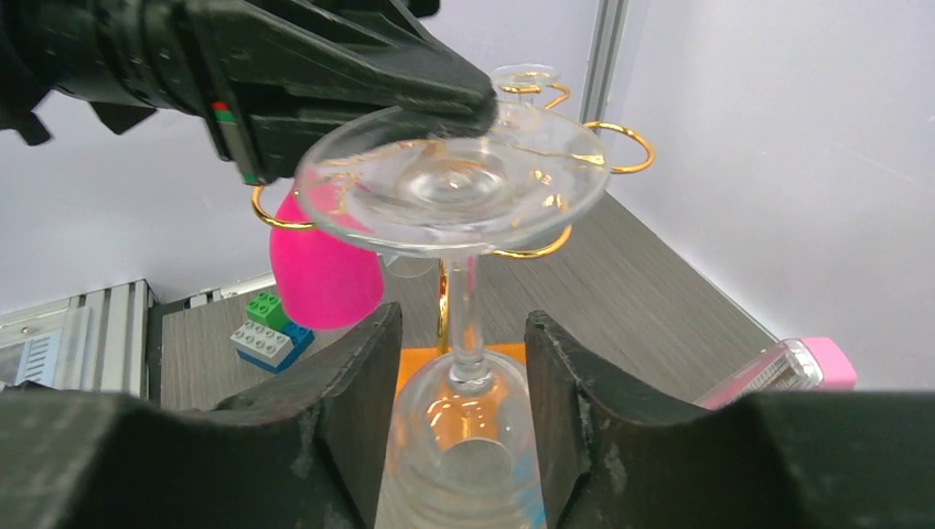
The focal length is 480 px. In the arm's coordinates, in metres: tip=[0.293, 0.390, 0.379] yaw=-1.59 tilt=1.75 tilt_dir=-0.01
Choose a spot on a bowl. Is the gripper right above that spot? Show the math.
Bowl: at (469, 441)
Spot straight below the gripper: (460, 319)
Gap right in the picture: about 0.004 m
Gap up in the picture: about -0.016 m
Picture right, in the arm's axes = (cos(yaw), sin(yaw)) = (cos(-1.59), sin(-1.59)) = (-0.019, -1.000)
Picture up, in the arm's axes = (-sin(yaw), cos(yaw)) = (1.000, -0.019)
Move = gap right * picture right + gap up * picture up = 0.004 * (-0.019, -1.000) + (-0.016) * (1.000, -0.019) = (-0.016, -0.004) m
Target = tip + move = (0.293, 0.390) + (-0.016, -0.004) = (0.277, 0.386) m
Length of the move = sqrt((-0.016)^2 + (-0.004)^2) = 0.016 m
Lined up (within 0.02 m)? 0.016 < 0.02, so yes
